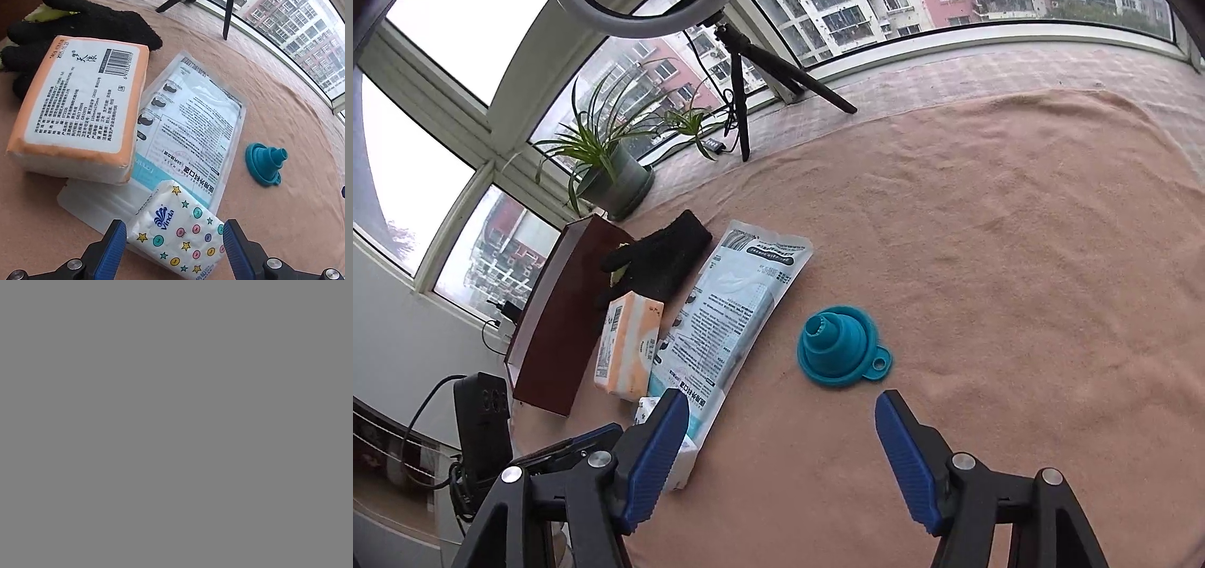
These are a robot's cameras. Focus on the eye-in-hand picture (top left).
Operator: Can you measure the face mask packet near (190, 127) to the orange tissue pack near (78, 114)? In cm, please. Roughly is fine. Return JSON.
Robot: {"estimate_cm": 11}
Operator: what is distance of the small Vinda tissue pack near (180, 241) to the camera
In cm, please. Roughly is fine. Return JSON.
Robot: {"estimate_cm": 13}
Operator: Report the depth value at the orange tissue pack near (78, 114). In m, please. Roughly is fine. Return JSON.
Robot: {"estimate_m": 0.12}
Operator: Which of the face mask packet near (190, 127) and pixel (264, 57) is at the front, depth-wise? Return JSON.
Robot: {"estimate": "face mask packet near (190, 127)"}
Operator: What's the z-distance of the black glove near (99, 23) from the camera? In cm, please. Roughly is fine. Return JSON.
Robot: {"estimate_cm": 20}
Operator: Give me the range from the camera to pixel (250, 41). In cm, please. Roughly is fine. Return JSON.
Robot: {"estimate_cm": 55}
